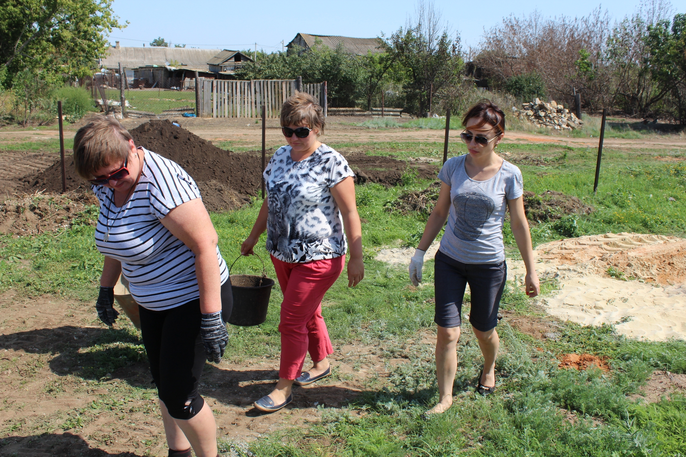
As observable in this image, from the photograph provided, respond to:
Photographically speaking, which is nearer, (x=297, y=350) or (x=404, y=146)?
(x=297, y=350)

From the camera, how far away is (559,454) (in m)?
2.54

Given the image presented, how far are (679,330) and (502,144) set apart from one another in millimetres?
14434

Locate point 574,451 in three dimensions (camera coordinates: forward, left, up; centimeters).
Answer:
(254, -118, -114)

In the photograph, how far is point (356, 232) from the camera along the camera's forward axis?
2.91 metres

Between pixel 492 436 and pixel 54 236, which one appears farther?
pixel 54 236

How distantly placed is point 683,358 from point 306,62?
94.1 feet

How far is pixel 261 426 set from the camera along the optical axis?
2.94 m

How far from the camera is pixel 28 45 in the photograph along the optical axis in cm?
2283

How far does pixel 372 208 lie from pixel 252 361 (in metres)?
4.82

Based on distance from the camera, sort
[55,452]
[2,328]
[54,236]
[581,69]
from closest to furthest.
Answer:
[55,452] < [2,328] < [54,236] < [581,69]

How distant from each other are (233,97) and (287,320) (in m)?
21.7

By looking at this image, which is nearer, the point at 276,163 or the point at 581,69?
the point at 276,163

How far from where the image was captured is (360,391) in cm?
335

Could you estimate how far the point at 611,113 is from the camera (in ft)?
99.0

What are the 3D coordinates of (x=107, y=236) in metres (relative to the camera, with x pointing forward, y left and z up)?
(2.06, 0.98, -0.03)

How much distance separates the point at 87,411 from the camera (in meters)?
3.06

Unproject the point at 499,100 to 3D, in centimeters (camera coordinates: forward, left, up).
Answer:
(2552, -806, 658)

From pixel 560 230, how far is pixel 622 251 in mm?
1341

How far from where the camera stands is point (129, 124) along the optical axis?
63.7 ft

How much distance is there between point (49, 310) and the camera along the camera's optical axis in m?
4.52

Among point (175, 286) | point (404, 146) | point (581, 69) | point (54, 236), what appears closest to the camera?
point (175, 286)

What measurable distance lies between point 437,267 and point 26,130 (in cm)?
1934
